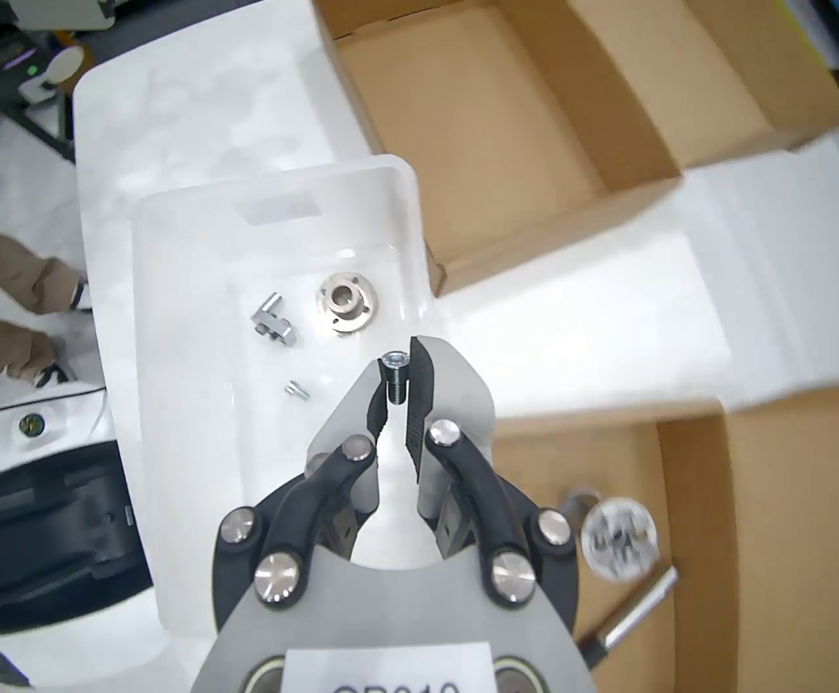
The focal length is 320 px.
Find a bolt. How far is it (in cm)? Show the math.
Position in the image: (396, 377)
Opposite edges: (391, 351), (404, 401)
Size in the image = √((404 − 391)² + (401 − 351)²) = 52 px
Real size ≈ 2.0 cm
Depth = focal length × real size ÷ size in the image = 320 × 2.0 ÷ 52 = 12.3 cm
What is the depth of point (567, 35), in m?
0.267
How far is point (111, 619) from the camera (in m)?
0.482
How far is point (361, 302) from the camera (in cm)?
29.1
